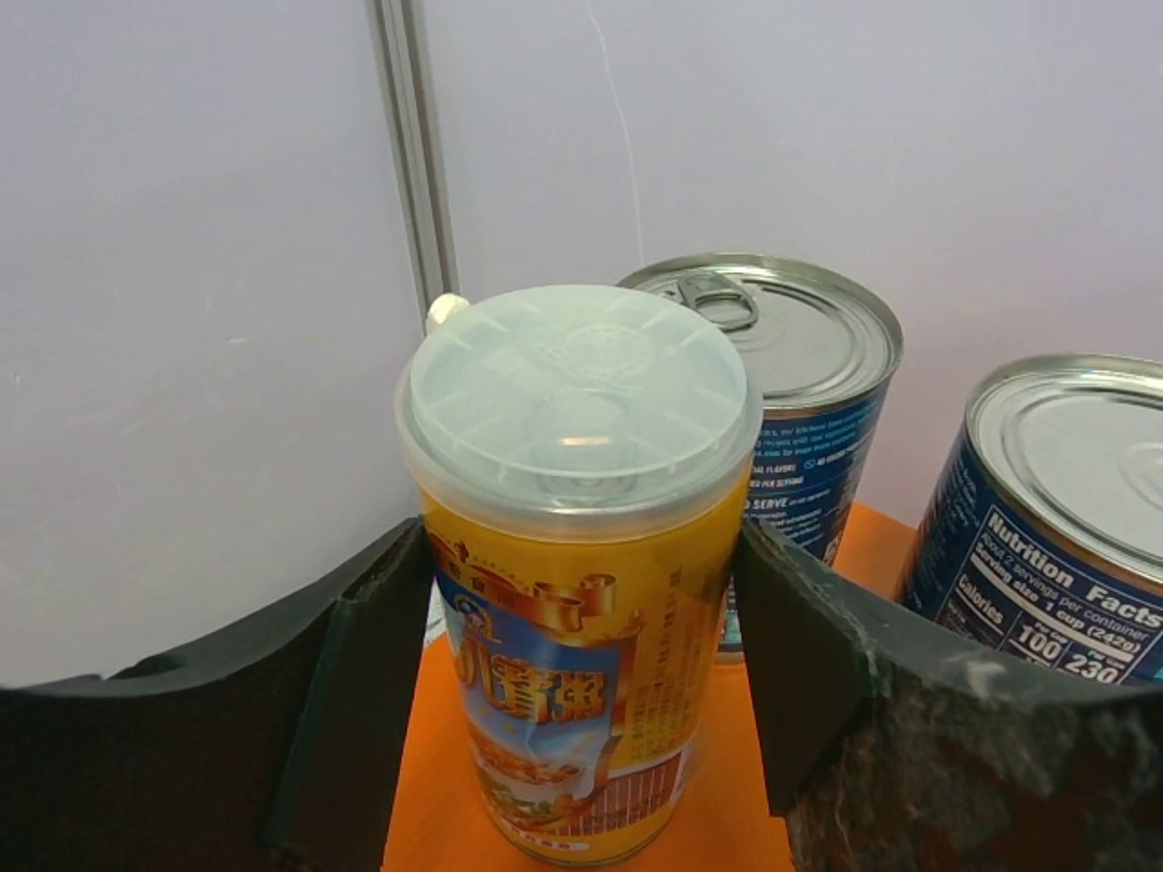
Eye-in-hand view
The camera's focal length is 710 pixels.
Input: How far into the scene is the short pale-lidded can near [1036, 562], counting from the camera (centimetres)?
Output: 14.5 cm
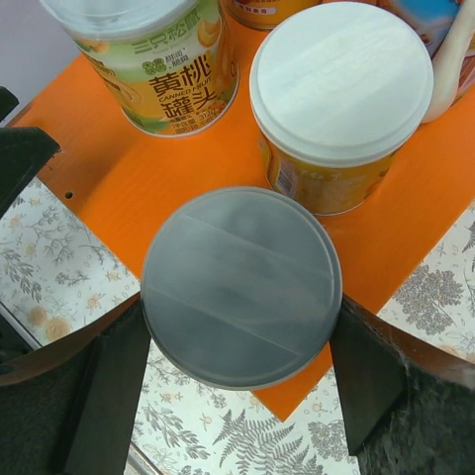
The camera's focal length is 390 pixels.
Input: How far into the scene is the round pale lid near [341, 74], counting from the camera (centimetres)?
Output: 13.7 cm
